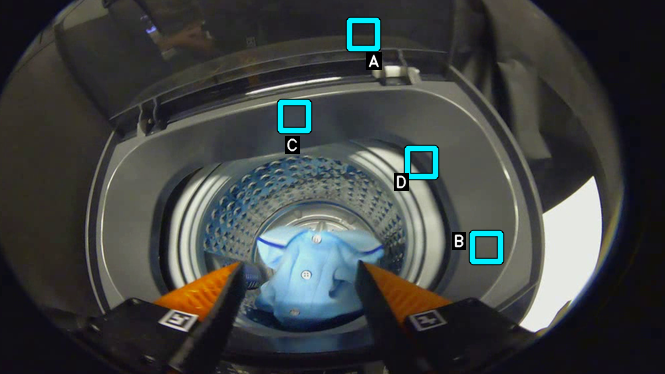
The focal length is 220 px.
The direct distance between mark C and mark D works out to 12.8 centimeters.
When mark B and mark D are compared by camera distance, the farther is mark D.
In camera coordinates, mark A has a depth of 12.5 centimeters.
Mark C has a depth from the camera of 16.0 centimeters.
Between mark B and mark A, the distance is 20.4 centimeters.
